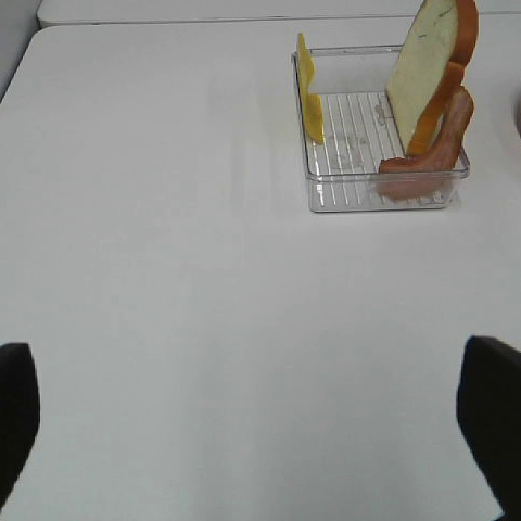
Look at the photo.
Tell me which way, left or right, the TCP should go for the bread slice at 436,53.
right

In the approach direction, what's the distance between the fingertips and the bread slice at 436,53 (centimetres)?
approximately 38.6 centimetres

